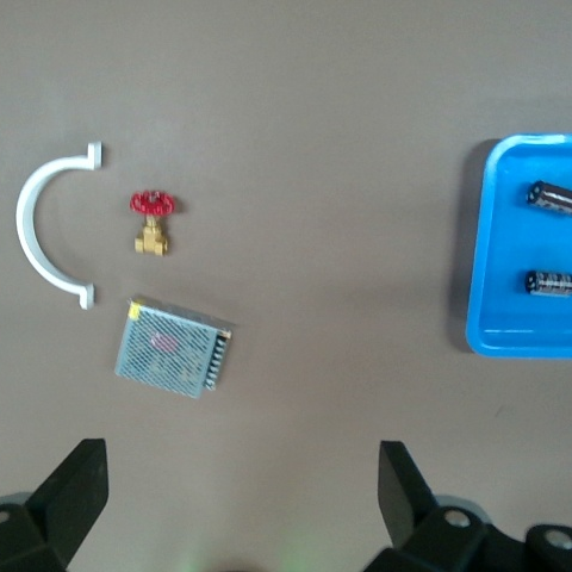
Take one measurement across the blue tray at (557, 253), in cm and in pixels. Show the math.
Physical span ≈ 26.5 cm
Edges: (557, 135), (557, 356)
Span in pixels = 356 − 135 = 221 px
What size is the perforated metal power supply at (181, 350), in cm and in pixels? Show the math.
Physical span ≈ 12.6 cm
Edges: (124, 334), (221, 362)
Span in pixels = √((221 − 124)² + (362 − 334)²) = 101 px
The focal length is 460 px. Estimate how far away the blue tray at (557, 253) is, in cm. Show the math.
Depth = focal length × physical span / span in pixels = 460 × 26.5 / 221 = 55.2 cm
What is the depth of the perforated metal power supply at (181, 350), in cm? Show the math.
Depth = focal length × physical span / span in pixels = 460 × 12.6 / 101 = 57.4 cm
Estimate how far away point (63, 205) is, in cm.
57.3
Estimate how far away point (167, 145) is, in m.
0.551
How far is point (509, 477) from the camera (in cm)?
65.1
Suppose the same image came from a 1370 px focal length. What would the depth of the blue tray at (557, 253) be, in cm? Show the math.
Depth = focal length × physical span / span in pixels = 1370 × 26.5 / 221 = 164.3 cm
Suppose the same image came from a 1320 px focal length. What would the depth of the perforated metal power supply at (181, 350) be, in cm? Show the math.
Depth = focal length × physical span / span in pixels = 1320 × 12.6 / 101 = 164.7 cm
